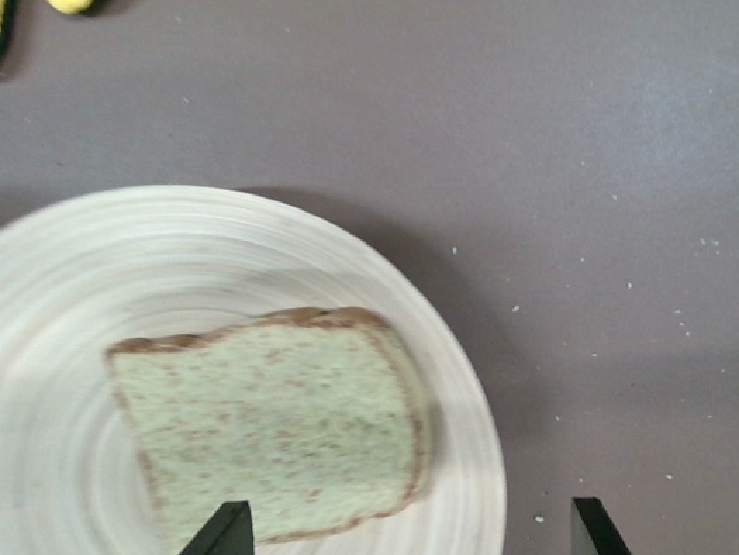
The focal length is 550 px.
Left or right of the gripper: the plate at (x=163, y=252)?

Left

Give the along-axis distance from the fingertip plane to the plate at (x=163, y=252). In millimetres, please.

93 mm

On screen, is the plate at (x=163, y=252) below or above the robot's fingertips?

Above

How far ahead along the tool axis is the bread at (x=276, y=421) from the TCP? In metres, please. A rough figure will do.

0.07 m

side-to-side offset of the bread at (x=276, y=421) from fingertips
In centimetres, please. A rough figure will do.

6 cm to the left

